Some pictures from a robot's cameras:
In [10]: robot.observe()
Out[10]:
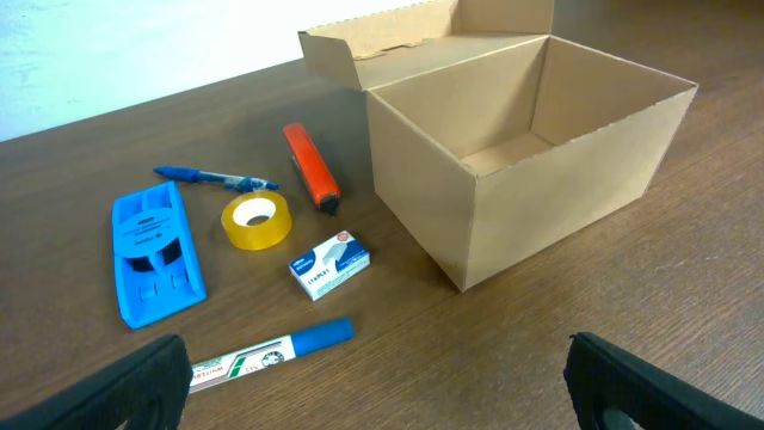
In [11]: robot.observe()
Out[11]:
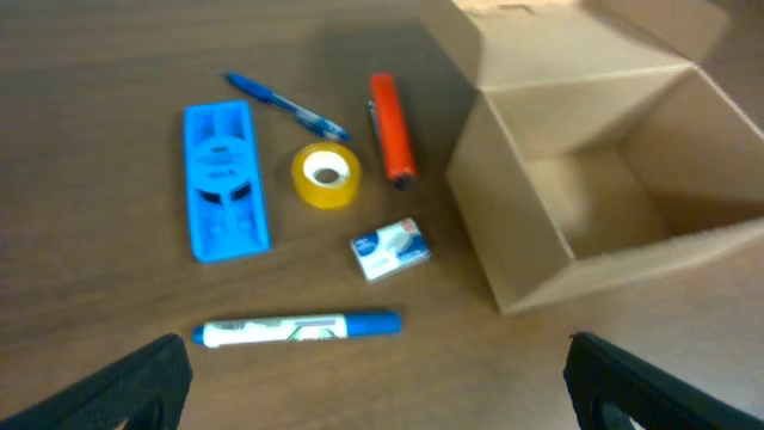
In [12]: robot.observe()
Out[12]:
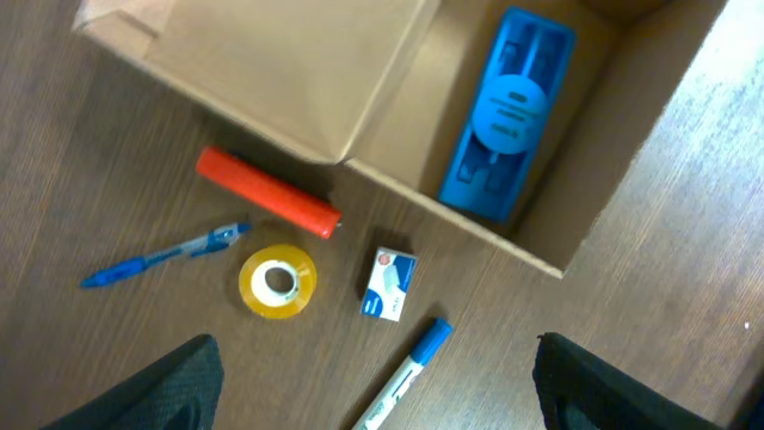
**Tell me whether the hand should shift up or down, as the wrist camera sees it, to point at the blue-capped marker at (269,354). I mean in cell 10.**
Judging by the wrist camera, the tool tip reaches alignment with the blue-capped marker at (269,354) by moving down.

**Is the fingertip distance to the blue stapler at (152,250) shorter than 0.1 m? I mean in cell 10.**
no

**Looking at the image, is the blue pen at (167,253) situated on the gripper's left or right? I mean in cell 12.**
To grasp the blue pen at (167,253), the jaws have to slide left.

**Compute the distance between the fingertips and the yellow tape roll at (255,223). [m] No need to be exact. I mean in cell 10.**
From the end effector fingertips to the yellow tape roll at (255,223) it is 0.25 m.

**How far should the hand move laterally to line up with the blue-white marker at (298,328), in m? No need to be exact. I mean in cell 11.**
The arm's lateral step to align the jaws with the blue-white marker at (298,328) is 0.06 m left.

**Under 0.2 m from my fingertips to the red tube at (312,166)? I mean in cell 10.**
no

